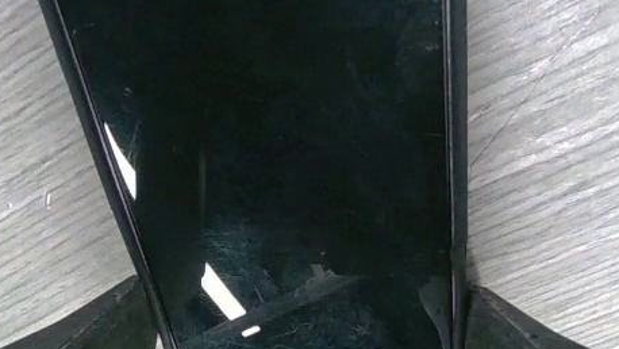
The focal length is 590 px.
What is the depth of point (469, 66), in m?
0.120
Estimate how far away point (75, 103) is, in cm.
12.7
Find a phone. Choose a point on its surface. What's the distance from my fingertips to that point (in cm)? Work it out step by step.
Where the fingertips would meet: at (308, 295), depth ≈ 14.9 cm
Phone: at (256, 20), depth ≈ 10.5 cm
Forward = object depth − fingertip depth = 10.5 − 14.9 = -4.4 cm
Right of the fingertips ≈ -0.9 cm
Down from the fingertips ≈ -5.4 cm
Distance = √(forward² + right² + down²) = √((-4.4)² + (-0.9)² + (-5.4)²) = 7.0 cm
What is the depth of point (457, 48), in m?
0.107
